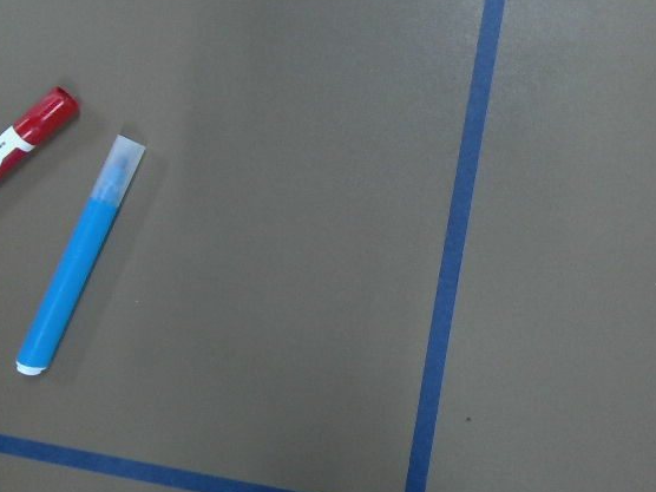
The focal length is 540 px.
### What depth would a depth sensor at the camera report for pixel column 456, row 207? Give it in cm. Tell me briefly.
About 27.5 cm.

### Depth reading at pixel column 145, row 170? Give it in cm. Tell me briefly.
The camera is 29.1 cm from pixel column 145, row 170.

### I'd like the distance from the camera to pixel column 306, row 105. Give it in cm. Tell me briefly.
The camera is 28.2 cm from pixel column 306, row 105.

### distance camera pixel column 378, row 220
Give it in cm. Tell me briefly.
I'd say 27.9 cm.

